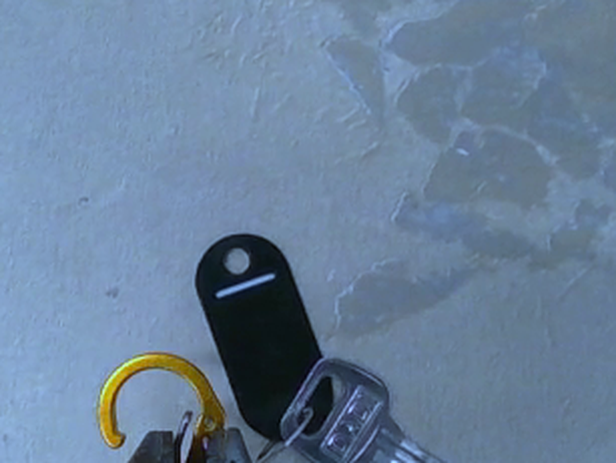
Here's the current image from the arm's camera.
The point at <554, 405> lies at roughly 19 centimetres from the camera.
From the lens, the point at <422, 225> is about 19 centimetres away.
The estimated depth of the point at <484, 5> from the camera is 20 centimetres.
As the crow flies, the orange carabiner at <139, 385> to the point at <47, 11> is 9 centimetres.
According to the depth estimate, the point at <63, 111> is 18 centimetres from the camera.
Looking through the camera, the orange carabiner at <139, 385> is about 17 centimetres away.
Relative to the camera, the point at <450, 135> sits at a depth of 19 centimetres.
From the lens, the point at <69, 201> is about 18 centimetres away.
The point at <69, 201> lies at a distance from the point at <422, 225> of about 8 centimetres.
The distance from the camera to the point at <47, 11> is 19 centimetres.
